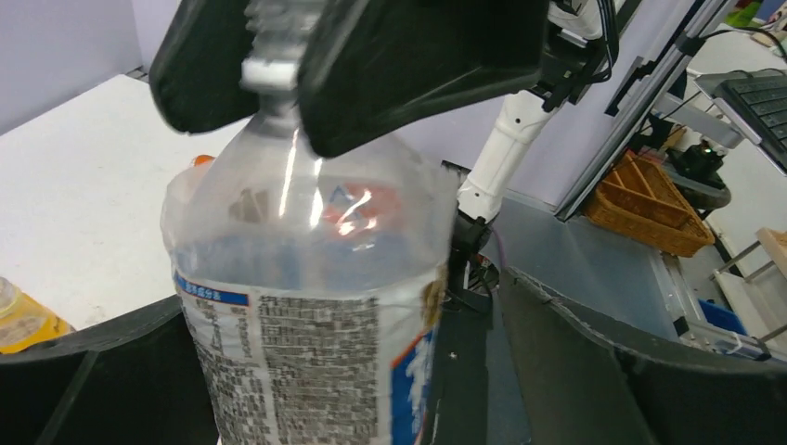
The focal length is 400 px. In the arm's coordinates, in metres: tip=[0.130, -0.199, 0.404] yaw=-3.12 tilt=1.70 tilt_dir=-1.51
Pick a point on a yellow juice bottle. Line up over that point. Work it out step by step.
Yellow juice bottle: at (31, 324)
Where the gripper would land: (377, 273)
Error right in the image: about -0.222 m
Error up in the image: about 0.073 m (as if seen from straight overhead; perspective puts the point's pixel below the landing spot)
Image right, in the arm's axes = (cos(yaw), sin(yaw)) = (cos(-3.12), sin(-3.12)) = (-1.000, -0.022)
Image up, in the arm's axes = (-sin(yaw), cos(yaw)) = (0.022, -1.000)
Move = error right * image right + error up * image up = -0.222 * (-1.000, -0.022) + 0.073 * (0.022, -1.000) = (0.224, -0.068) m
Target = tip + move = (0.130, -0.199) + (0.224, -0.068) = (0.354, -0.267) m
Distance to move = sqrt(0.224^2 + (-0.068)^2) = 0.234 m
Lined up before the move (within 0.02 m)? 0.234 >= 0.02, so no
